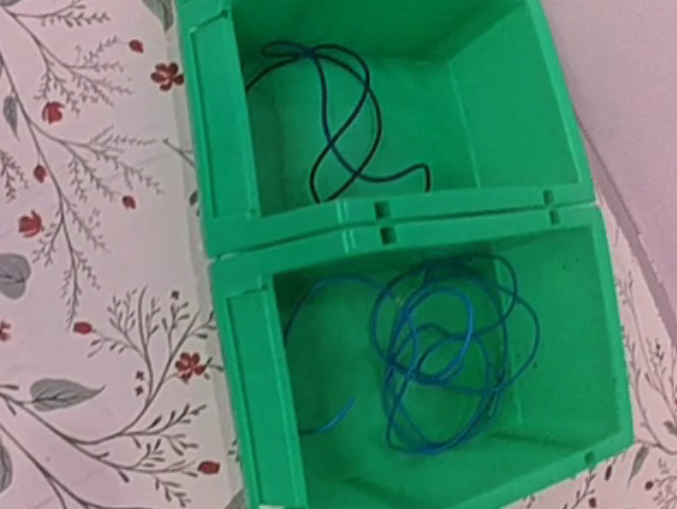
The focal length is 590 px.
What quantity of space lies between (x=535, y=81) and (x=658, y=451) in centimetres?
28.2

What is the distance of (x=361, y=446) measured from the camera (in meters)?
0.280

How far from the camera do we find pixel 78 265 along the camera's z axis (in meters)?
0.242

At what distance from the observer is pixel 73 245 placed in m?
0.243

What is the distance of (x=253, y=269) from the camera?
0.225m

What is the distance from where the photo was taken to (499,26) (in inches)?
11.77

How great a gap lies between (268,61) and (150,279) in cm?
13.0

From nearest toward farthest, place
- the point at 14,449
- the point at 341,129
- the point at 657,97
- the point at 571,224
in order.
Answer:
the point at 14,449 → the point at 571,224 → the point at 341,129 → the point at 657,97

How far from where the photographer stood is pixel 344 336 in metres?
0.285

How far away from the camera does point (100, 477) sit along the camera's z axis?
229 millimetres

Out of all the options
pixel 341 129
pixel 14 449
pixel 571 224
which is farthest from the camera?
pixel 341 129

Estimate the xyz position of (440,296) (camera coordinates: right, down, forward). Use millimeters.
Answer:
(55, 22, 311)

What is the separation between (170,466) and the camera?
24.2cm

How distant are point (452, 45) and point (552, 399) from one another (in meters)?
0.205

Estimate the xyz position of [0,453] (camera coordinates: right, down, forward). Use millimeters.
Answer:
(-144, 86, 212)

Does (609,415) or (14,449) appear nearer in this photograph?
(14,449)

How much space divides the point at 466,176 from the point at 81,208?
0.211 m

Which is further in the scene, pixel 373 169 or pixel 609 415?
pixel 373 169

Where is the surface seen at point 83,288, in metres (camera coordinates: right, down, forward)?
(-0.112, 0.015, 0.241)

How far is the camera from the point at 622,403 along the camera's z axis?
25.5cm

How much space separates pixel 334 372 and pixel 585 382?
127 millimetres

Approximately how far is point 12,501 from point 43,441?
0.032 m

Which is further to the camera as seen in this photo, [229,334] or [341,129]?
[341,129]
